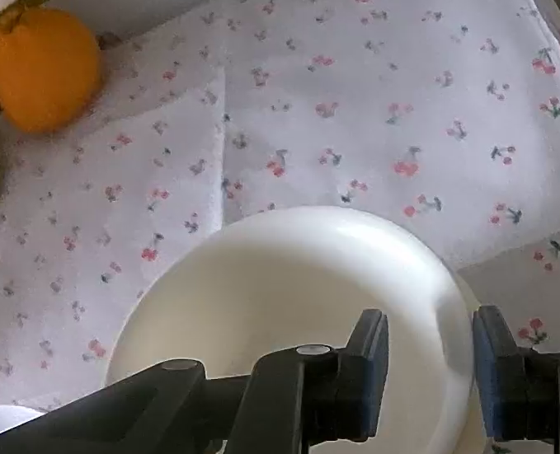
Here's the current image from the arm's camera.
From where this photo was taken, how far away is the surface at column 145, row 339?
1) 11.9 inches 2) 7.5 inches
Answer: 2
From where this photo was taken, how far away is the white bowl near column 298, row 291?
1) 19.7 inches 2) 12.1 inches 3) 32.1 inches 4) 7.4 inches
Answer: 4
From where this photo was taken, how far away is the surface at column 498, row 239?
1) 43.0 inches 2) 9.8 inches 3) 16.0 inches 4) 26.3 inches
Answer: 2
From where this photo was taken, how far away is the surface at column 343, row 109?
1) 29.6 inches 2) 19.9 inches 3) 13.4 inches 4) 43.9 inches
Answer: 3
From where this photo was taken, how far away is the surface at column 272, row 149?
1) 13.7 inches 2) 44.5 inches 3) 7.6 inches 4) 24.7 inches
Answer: 1
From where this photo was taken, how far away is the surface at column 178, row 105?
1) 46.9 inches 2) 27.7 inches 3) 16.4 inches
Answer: 3
